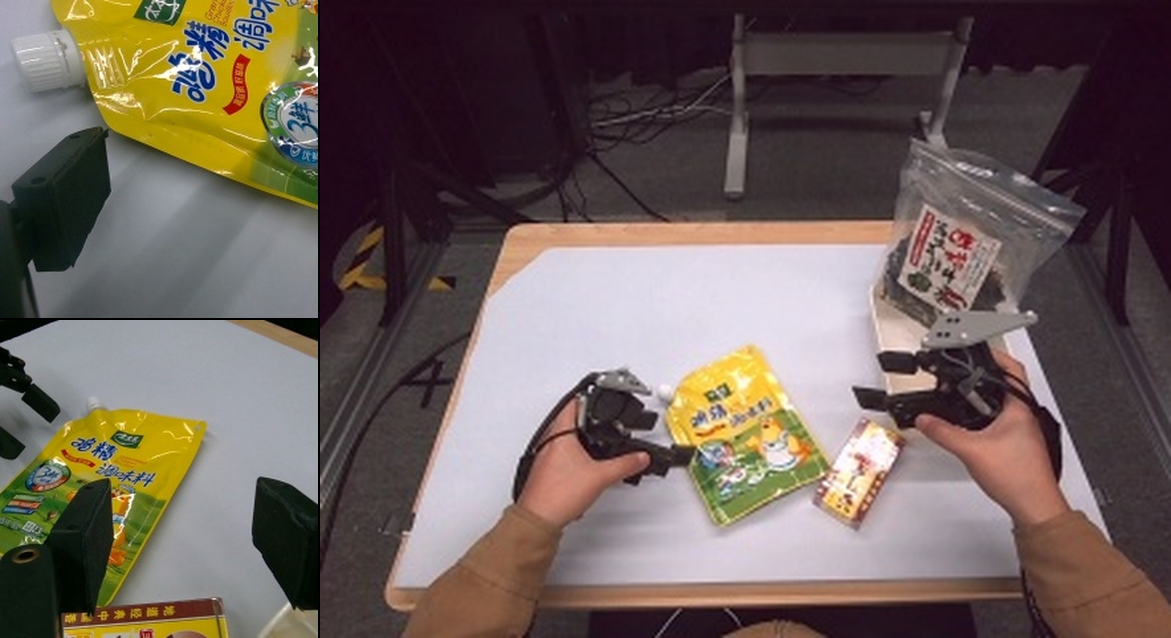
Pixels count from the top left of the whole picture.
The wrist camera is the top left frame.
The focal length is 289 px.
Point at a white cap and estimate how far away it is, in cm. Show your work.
Location: (44, 61)
Endpoints: (18, 67), (80, 55)
Apparent span = √((80 - 18)² + (67 - 55)²) = 63 px
Actual span ≈ 2.1 cm
Depth = focal length · actual span / apparent span = 289 · 2.1 / 63 = 9.6 cm
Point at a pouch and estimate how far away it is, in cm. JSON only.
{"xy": [247, 80], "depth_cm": 13.2}
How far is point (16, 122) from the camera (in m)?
0.109
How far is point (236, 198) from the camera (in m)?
0.124
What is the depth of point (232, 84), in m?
0.129
